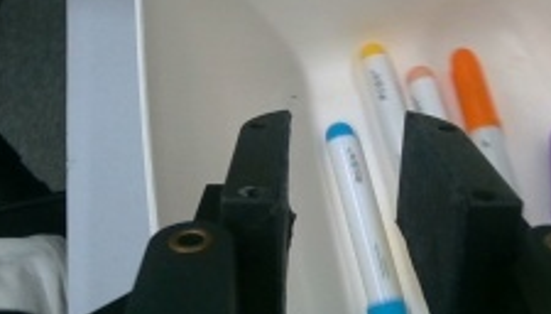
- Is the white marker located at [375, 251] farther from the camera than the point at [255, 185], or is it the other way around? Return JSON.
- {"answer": "white marker located at [375, 251]"}
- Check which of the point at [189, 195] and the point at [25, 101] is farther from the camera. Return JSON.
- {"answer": "point at [25, 101]"}
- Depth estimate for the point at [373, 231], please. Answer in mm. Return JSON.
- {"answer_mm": 239}
